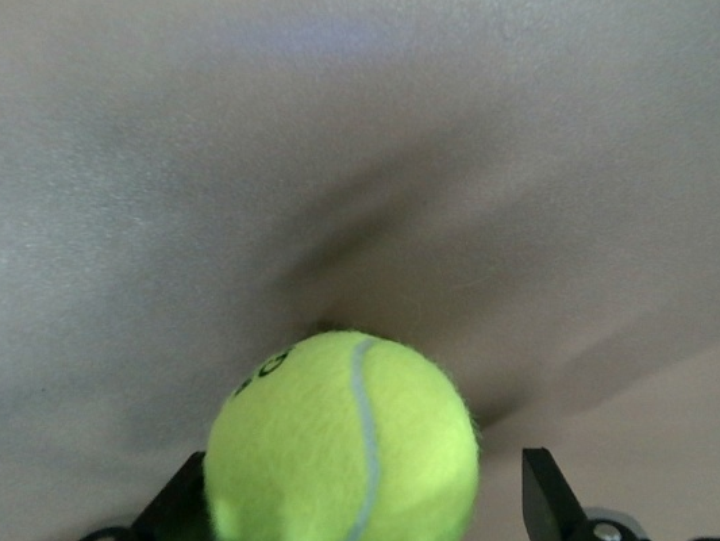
the yellow-green tennis ball near (x=343, y=463) sideways distance from gripper	3 millimetres left
